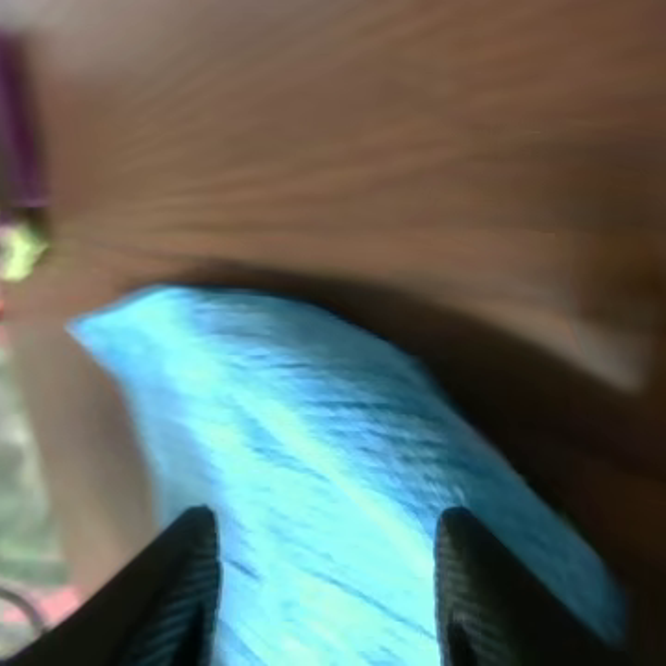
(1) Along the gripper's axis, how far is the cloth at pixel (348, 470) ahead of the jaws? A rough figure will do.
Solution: 5 centimeters
